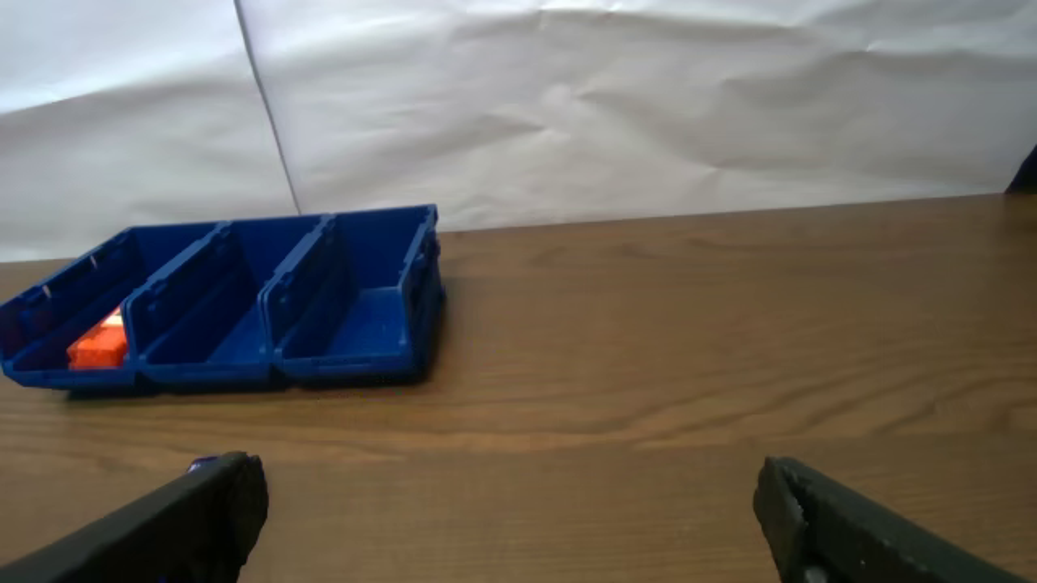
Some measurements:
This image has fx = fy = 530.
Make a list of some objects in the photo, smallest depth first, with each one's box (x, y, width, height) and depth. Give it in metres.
blue plastic bin: [0, 223, 214, 167], 0.390 m
orange package: [66, 308, 62, 61], 0.390 m
blue plastic bin: [123, 215, 198, 169], 0.423 m
small blue object: [0, 206, 444, 186], 0.490 m
blue plastic bin: [264, 206, 180, 176], 0.503 m

